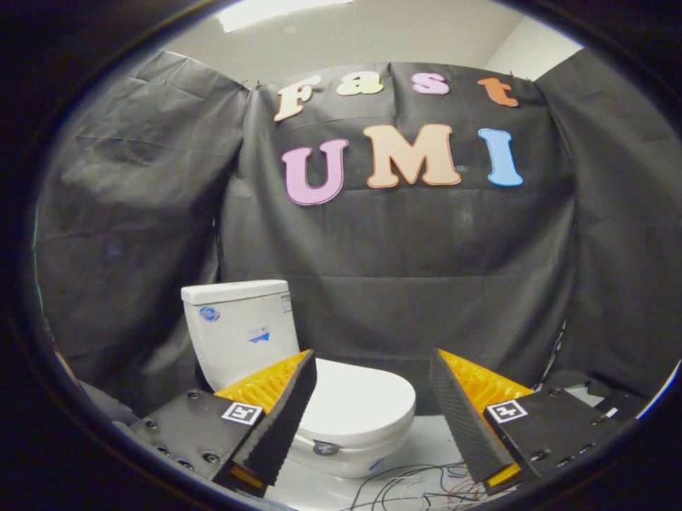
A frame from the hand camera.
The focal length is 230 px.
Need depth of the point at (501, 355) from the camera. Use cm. 67.0 cm
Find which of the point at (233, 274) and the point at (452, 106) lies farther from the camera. the point at (233, 274)
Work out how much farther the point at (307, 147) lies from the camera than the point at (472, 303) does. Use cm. 16.2 cm
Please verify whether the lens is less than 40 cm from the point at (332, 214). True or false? false
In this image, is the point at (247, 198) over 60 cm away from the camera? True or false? true
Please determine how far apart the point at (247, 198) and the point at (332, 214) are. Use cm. 43.9 cm
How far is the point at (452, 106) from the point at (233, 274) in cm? 128.6 cm
